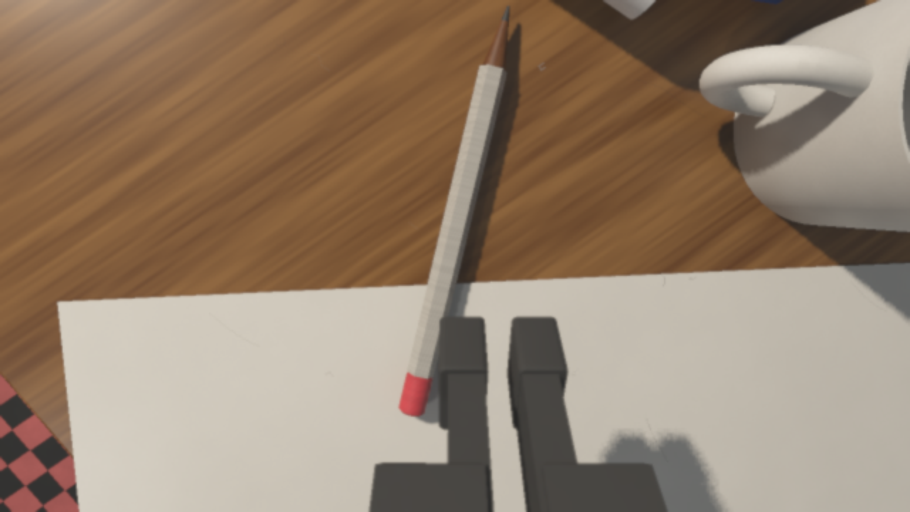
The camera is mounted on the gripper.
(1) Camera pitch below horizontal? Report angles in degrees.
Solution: 81
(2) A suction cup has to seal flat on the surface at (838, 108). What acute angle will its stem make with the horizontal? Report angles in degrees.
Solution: 0
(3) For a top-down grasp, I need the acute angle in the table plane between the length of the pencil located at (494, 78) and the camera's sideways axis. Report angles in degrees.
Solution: 76
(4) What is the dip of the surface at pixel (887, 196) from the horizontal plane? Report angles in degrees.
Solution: 90
